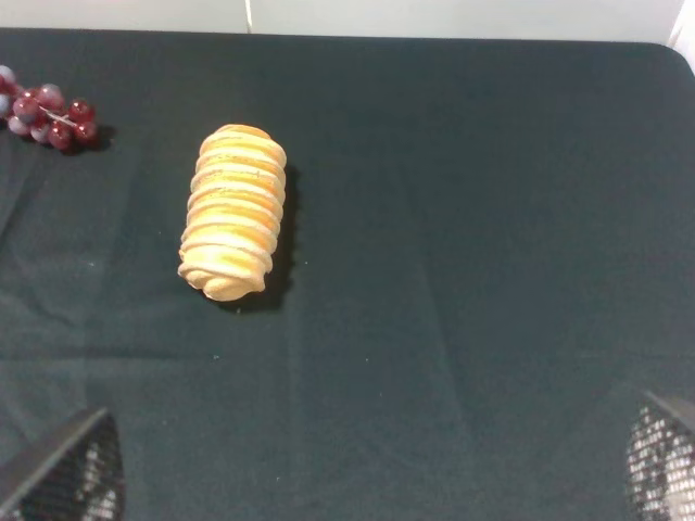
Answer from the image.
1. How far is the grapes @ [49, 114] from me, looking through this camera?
about 49.9 centimeters
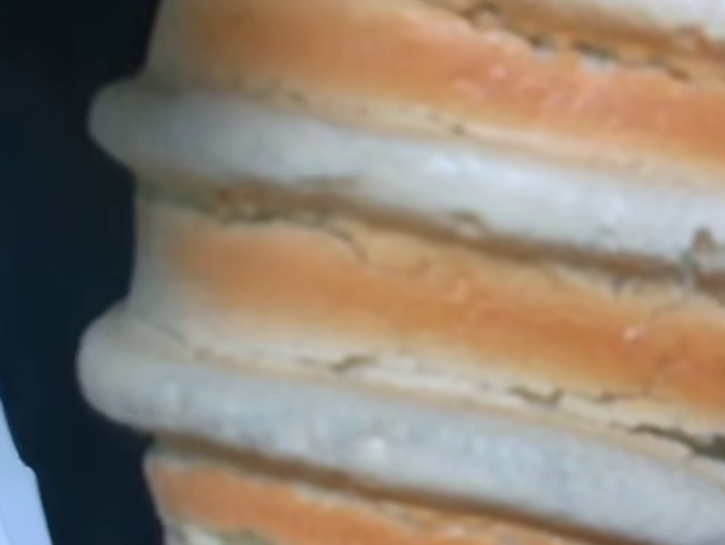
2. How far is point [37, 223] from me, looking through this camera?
about 31.9 centimeters
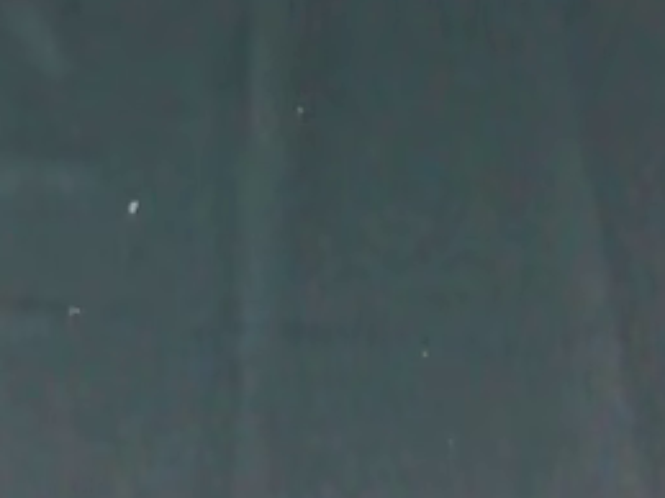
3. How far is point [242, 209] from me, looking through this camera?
about 42.0 centimeters
